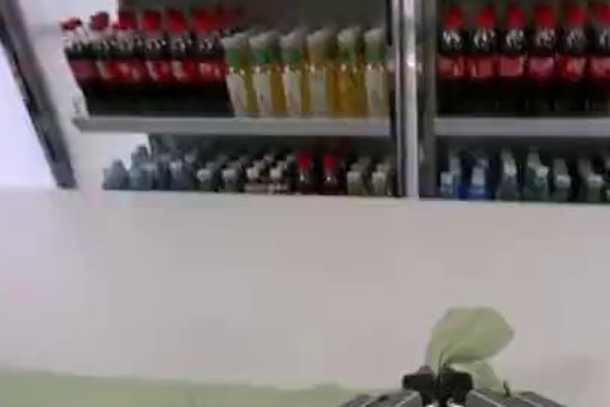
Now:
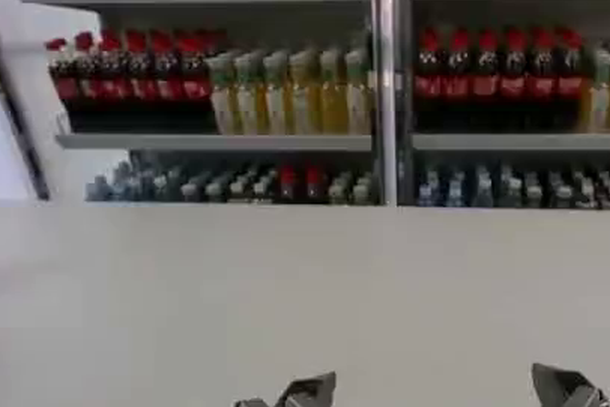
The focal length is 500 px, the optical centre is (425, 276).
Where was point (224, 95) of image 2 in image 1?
[240, 77]
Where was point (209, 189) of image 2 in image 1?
[225, 175]
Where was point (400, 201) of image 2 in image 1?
[420, 190]
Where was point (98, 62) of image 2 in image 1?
[113, 42]
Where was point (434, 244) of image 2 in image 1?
[447, 243]
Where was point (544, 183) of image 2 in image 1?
[573, 172]
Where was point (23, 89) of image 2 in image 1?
[44, 71]
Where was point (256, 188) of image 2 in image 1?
[272, 174]
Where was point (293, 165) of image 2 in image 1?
[311, 151]
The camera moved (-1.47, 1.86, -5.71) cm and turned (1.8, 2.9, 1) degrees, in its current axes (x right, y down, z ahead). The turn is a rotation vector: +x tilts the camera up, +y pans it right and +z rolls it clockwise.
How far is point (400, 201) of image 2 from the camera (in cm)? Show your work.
In image 1: (420, 190)
Lens distortion: small
With the camera's turn undone = (420, 190) rotated by (-1.8, -2.9, -1) degrees = (393, 206)
Disparity in x = 393 - 400 = -7 px, too small to triangulate
Depth by eye: about 133.5 cm
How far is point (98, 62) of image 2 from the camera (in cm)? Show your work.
In image 1: (113, 42)
Lens distortion: small
With the camera's turn undone = (113, 42) rotated by (-1.8, -2.9, -1) degrees = (77, 59)
Disparity in x = 77 - 98 = -21 px
Pixels from centre = 77 - 425 = -348 px
Depth = (focal length * move right - pixels from centre * move ahead) / disparity = (500 * (-1.47) - (-348) * (-5.71)) / (-21) = (-735 - 1987.08) / (-21) = -2722.08 / (-21) = 129.6 cm
